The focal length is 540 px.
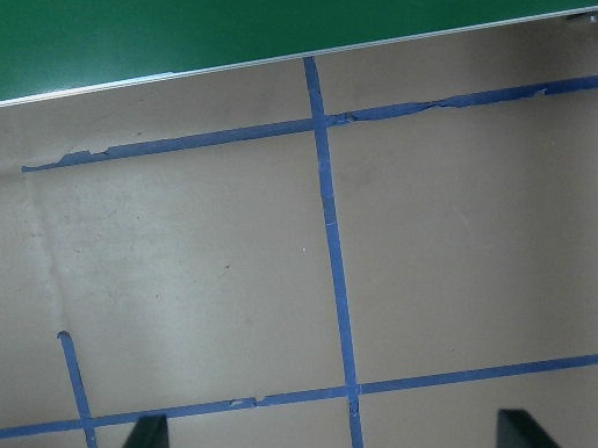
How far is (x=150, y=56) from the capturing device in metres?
0.356

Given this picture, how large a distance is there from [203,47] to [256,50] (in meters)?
0.034

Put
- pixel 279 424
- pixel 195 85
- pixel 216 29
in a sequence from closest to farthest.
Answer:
pixel 216 29 < pixel 195 85 < pixel 279 424

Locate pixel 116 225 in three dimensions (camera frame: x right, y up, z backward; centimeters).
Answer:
(-15.2, -0.1, -44.7)

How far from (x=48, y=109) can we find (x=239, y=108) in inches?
6.00

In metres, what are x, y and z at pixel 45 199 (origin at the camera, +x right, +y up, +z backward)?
(-0.209, 0.021, -0.441)

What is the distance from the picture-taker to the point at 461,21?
353mm

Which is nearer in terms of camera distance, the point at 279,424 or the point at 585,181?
the point at 585,181

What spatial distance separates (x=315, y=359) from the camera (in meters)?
0.477

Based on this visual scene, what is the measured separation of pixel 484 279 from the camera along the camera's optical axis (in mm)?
464

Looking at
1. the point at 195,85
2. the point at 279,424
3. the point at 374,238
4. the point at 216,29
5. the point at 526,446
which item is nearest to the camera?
the point at 526,446

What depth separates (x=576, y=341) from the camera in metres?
0.478

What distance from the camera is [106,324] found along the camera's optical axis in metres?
0.466

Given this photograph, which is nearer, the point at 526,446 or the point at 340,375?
the point at 526,446

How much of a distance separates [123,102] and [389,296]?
10.71 inches

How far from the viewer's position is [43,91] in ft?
1.174

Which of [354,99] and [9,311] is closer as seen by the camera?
[354,99]

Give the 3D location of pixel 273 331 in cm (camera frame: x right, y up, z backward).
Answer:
(-2.2, -9.4, -47.1)

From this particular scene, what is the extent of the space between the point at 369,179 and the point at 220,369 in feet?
0.699

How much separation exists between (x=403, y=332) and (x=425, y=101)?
19.7 cm

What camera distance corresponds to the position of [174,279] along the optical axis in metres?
0.459

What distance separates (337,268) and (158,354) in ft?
0.576

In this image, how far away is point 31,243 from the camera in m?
0.449
